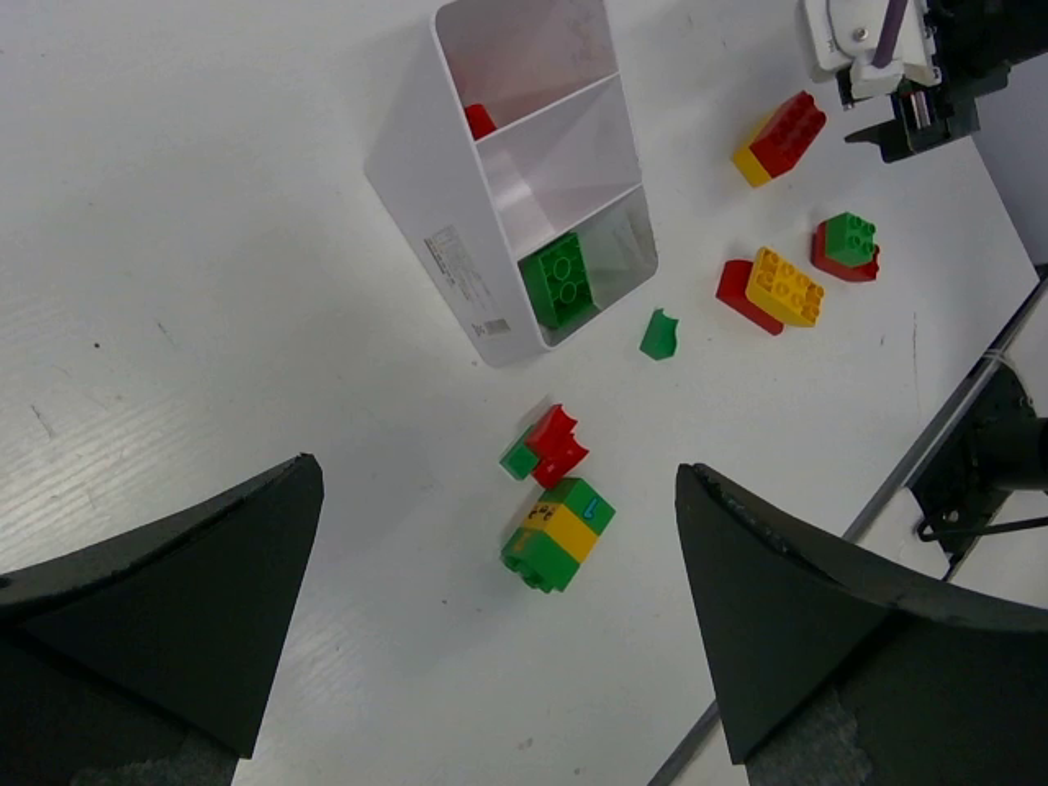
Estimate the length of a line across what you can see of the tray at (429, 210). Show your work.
True size: about 13.9 cm
Edge pixels: (384, 204), (633, 151)
Apparent size = sqrt((633 - 384)^2 + (204 - 151)^2) = 255 px
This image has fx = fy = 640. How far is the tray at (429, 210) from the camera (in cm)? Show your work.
Depth = focal length * true size / apparent size = 640 * 13.9 / 255 = 34.9 cm
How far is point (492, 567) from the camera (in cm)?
37.2
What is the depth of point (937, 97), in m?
0.332
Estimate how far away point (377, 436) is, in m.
0.351
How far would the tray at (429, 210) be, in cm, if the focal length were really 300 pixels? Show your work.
Depth = focal length * true size / apparent size = 300 * 13.9 / 255 = 16.4 cm
